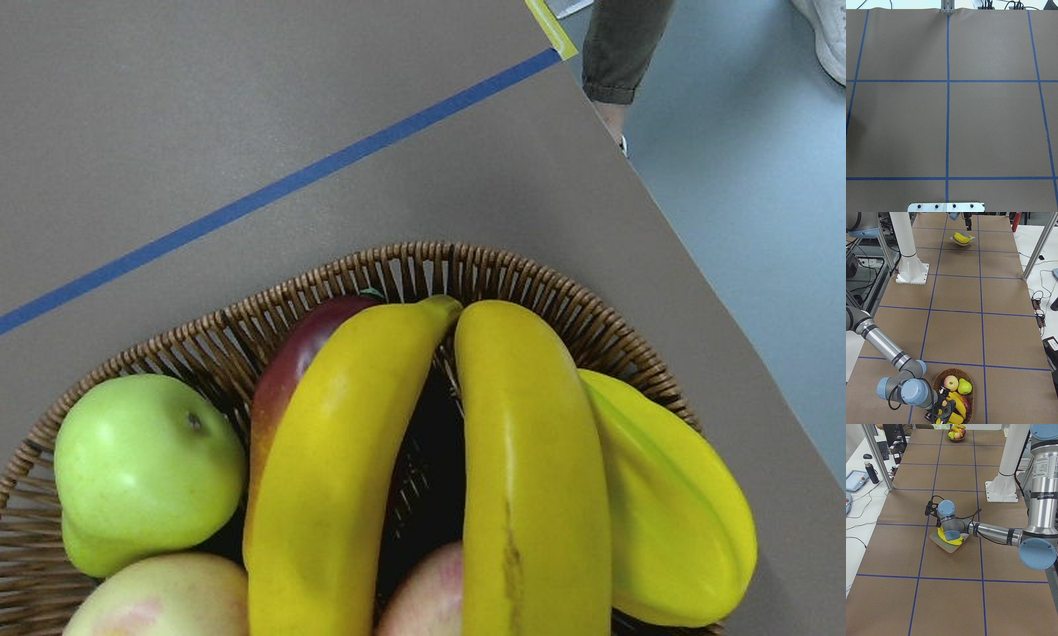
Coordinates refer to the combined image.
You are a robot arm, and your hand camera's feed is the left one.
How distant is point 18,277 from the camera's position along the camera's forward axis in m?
0.341

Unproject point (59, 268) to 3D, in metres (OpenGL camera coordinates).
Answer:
(-0.202, 0.026, -0.339)

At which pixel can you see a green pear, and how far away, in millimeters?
(146,466), 223 millimeters

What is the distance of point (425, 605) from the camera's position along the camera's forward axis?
0.197 metres

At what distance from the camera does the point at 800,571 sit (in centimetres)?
25.8

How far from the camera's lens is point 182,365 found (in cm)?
27.9

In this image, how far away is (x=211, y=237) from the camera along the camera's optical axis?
0.333m

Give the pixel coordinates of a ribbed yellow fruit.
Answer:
[676, 522]

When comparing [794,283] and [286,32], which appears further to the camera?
[794,283]

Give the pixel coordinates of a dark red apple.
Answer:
(303, 360)

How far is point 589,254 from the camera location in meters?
0.304

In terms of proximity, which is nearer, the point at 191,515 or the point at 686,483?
the point at 686,483

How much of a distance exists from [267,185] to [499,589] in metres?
0.251

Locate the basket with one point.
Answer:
[437, 257]

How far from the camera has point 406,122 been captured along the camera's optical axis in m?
0.336

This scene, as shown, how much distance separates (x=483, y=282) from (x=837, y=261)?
1.125 metres

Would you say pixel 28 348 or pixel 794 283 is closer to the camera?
pixel 28 348

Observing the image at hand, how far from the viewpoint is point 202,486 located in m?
0.234

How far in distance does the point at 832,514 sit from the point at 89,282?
0.381 metres

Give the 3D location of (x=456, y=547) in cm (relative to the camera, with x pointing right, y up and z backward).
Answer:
(1.2, -8.2, -21.7)

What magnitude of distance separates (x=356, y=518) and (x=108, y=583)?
0.373 feet
